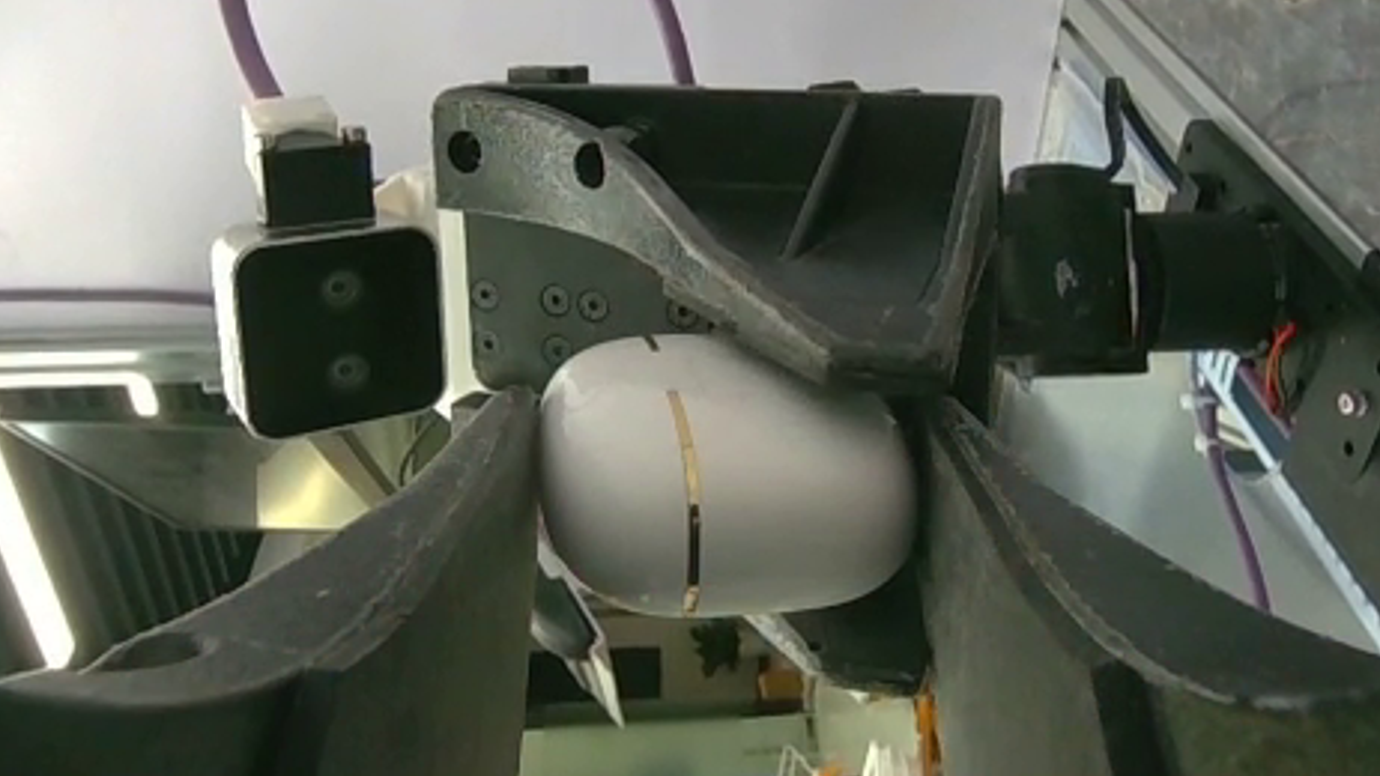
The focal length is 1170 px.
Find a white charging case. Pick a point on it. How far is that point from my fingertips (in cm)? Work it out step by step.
Where the fingertips would meet: at (738, 413), depth ≈ 14.9 cm
White charging case: at (715, 487), depth ≈ 12.7 cm
Forward = object depth - fingertip depth = 12.7 - 14.9 = -2.2 cm
Right of the fingertips ≈ -0.2 cm
Down from the fingertips ≈ 0.5 cm
Straight-line distance = √(forward² + right² + down²) = √((-2.2)² + (-0.2)² + 0.5²) = 2.3 cm
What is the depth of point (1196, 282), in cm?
49.3
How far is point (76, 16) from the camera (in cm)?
72.2
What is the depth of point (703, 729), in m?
4.785
